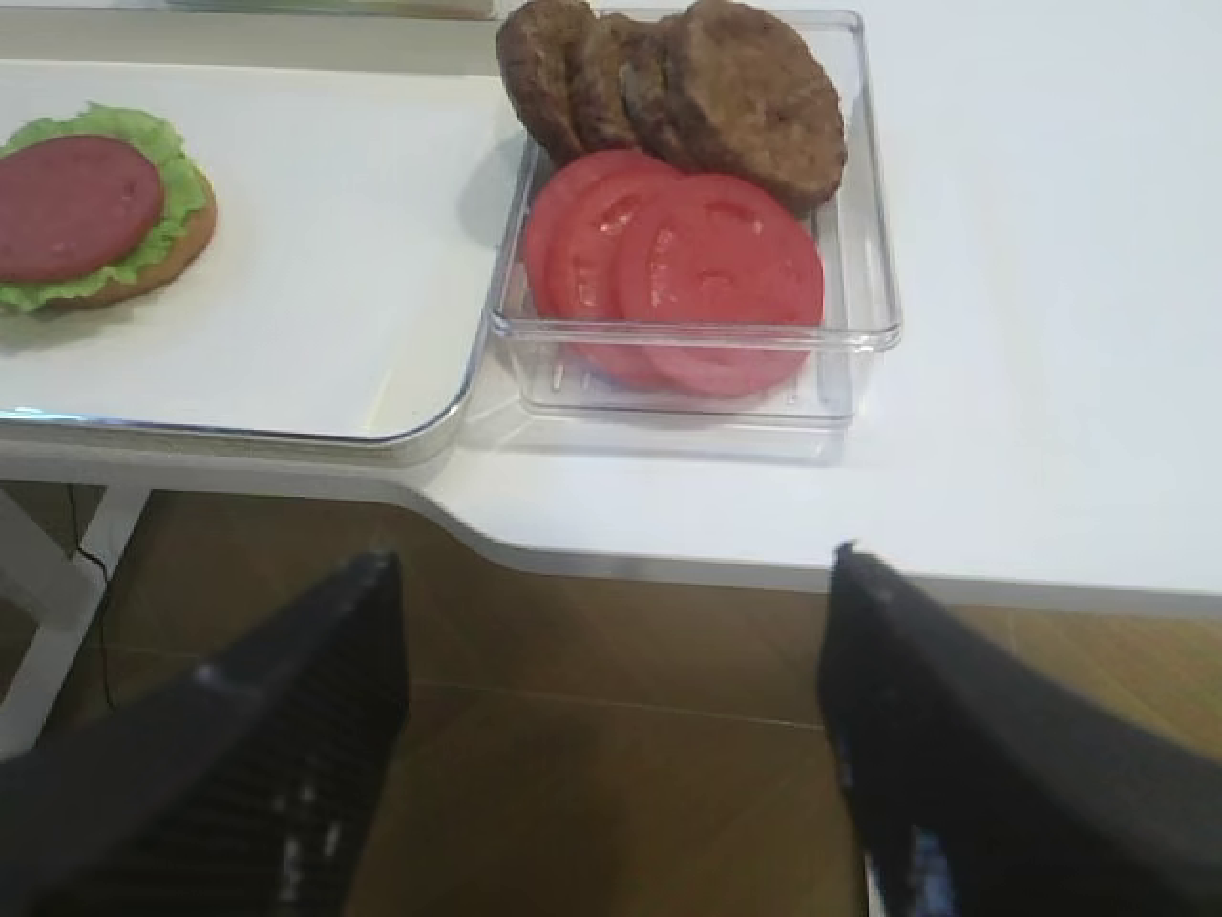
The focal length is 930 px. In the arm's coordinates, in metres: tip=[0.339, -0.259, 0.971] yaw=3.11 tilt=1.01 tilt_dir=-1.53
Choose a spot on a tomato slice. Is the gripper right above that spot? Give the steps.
Tomato slice: at (711, 253)
Going straight down, the gripper lands at: (668, 871)
Gap right in the image: about 0.023 m
Gap up in the image: about 0.198 m
Image right, in the arm's axes = (cos(yaw), sin(yaw)) = (cos(3.11), sin(3.11)) = (-1.000, 0.032)
Image up, in the arm's axes = (-sin(yaw), cos(yaw)) = (-0.032, -1.000)
Move = gap right * image right + gap up * image up = 0.023 * (-1.000, 0.032) + 0.198 * (-0.032, -1.000) = (-0.029, -0.197) m
New position = tip + move = (0.339, -0.259) + (-0.029, -0.197) = (0.310, -0.456) m
Distance to move = sqrt((-0.029)^2 + (-0.197)^2) = 0.199 m
Lined up (within 0.02 m)? 0.199 >= 0.02, so no
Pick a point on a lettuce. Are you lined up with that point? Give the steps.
Lettuce: at (146, 132)
Going straight down, the gripper lands at: (668, 871)
Gap right in the image: about -0.215 m
Gap up in the image: about 0.289 m
Image right, in the arm's axes = (cos(yaw), sin(yaw)) = (cos(3.11), sin(3.11)) = (-1.000, 0.032)
Image up, in the arm's axes = (-sin(yaw), cos(yaw)) = (-0.032, -1.000)
Move = gap right * image right + gap up * image up = -0.215 * (-1.000, 0.032) + 0.289 * (-0.032, -1.000) = (0.206, -0.296) m
New position = tip + move = (0.339, -0.259) + (0.206, -0.296) = (0.545, -0.555) m
Distance to move = sqrt(0.206^2 + (-0.296)^2) = 0.361 m
Lined up (within 0.02 m)? 0.361 >= 0.02, so no
